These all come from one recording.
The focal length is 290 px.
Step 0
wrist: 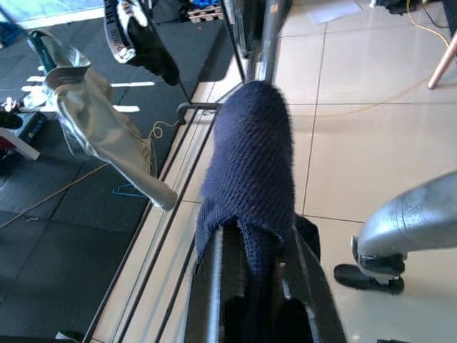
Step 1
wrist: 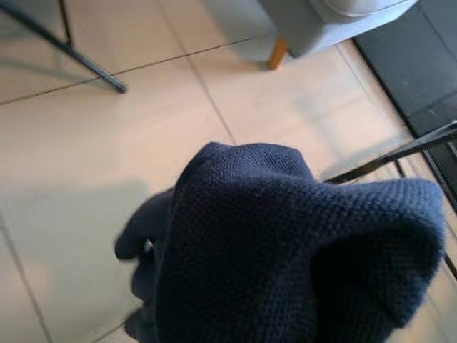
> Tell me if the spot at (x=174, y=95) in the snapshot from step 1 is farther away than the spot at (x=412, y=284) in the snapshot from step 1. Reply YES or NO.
YES.
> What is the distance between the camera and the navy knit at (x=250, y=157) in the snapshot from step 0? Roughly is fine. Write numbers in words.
Eight centimetres.
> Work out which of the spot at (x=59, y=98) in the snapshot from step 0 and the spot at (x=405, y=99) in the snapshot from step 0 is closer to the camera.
The spot at (x=59, y=98) in the snapshot from step 0.
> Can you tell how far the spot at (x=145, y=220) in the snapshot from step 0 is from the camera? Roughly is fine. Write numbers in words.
One hundred twenty-five centimetres.
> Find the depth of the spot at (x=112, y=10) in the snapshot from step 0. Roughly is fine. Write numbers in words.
Seventy-five centimetres.
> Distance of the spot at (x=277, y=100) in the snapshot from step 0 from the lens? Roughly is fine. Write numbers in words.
Nine centimetres.
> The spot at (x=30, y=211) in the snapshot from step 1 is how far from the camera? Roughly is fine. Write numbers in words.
Sixty-six centimetres.
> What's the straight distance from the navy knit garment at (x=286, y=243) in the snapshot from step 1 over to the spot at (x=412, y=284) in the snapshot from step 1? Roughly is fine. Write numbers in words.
Three centimetres.
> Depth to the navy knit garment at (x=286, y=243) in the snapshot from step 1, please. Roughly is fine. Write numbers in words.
Seven centimetres.
